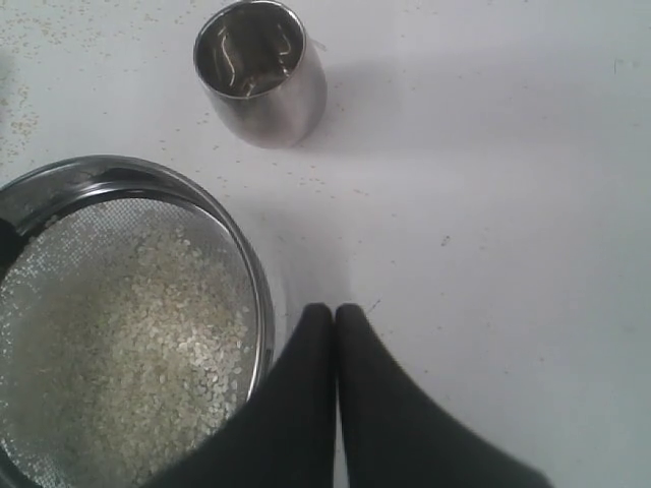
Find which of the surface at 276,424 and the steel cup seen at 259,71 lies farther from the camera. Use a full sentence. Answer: Between the surface at 276,424 and the steel cup seen at 259,71, the more distant from the lens is the steel cup seen at 259,71.
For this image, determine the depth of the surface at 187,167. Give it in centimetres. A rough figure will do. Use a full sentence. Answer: From where the picture was taken, the surface at 187,167 is about 34 centimetres away.
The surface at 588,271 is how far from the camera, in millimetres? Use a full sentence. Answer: The camera is separated from the surface at 588,271 by 282 millimetres.
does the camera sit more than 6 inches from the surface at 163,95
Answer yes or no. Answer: Yes
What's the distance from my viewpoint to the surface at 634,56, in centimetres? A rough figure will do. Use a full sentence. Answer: The camera sees the surface at 634,56 at a depth of 32 centimetres.
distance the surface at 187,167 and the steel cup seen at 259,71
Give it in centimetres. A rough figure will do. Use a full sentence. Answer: The surface at 187,167 and the steel cup seen at 259,71 are 8 centimetres apart.
